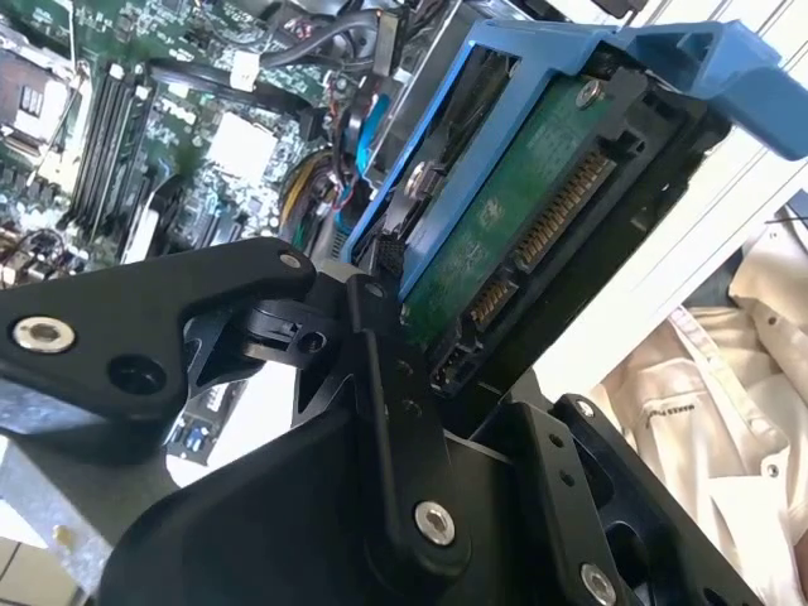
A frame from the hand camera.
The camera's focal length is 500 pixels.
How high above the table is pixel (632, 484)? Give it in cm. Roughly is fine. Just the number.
35

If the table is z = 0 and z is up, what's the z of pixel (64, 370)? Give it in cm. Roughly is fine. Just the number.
36

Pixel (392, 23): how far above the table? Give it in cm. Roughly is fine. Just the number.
20

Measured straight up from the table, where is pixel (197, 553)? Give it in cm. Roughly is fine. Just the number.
38

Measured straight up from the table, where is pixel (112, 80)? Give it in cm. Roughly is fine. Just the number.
0

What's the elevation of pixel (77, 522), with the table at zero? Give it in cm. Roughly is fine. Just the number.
38

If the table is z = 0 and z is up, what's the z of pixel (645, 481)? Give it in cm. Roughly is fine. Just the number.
35

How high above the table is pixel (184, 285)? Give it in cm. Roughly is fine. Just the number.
34

